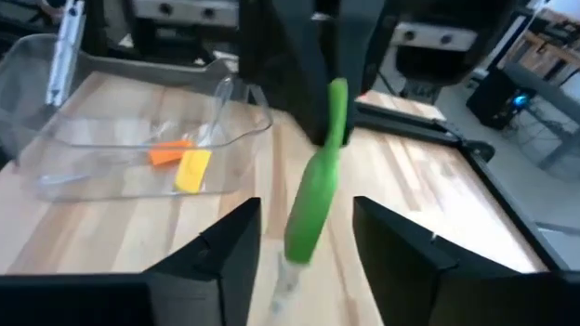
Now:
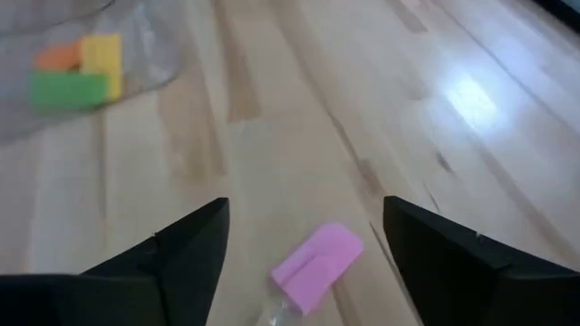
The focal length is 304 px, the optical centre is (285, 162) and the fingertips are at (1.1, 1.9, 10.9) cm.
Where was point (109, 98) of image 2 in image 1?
[188, 190]
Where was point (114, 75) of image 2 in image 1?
[197, 177]
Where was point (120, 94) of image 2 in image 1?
[197, 189]
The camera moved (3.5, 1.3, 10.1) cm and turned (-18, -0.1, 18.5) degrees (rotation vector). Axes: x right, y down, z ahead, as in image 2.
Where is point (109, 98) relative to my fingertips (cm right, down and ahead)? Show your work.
Same point in image 1: (188, 190)
Lens distortion: small
With the camera's turn undone = (188, 190) rotated by (18, 0.1, -18.5) degrees = (187, 125)
Parallax in x = 187 − 109 = 78 px
Pixels from centre = 187 − 285 = -98 px
Depth = (focal length × move right − pixels from centre × move ahead) ÷ parallax = (304 × 3.5 − (-98) × 10.1) ÷ 78 = (1064 − (-989.8)) ÷ 78 = 2053.8 ÷ 78 = 26.3 cm
Right of the camera ≈ -15.5 cm
Down from the camera ≈ -5.6 cm
From the fingertips = (right, down, depth) − fingertips = (-15.5, -5.6, 26.3) − (1.1, 1.9, 10.9) = (-16.6, -7.5, 15.4) cm
Would closing now pinch that exact spot? no
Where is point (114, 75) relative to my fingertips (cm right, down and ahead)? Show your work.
Same point in image 1: (197, 177)
Lens distortion: small
With the camera's turn undone = (197, 177) rotated by (18, 0.1, -18.5) degrees = (190, 110)
Parallax in x = 190 − 114 = 76 px
Pixels from centre = 190 − 285 = -95 px
Depth = (focal length × move right − pixels from centre × move ahead) ÷ parallax = (304 × 3.5 − (-95) × 10.1) ÷ 76 = (1064 − (-959.5)) ÷ 76 = 2023.5 ÷ 76 = 26.6 cm
Right of the camera ≈ -15.1 cm
Down from the camera ≈ -7.7 cm
From the fingertips = (right, down, depth) − fingertips = (-15.1, -7.7, 26.6) − (1.1, 1.9, 10.9) = (-16.2, -9.6, 15.7) cm
Would closing now pinch that exact spot? no
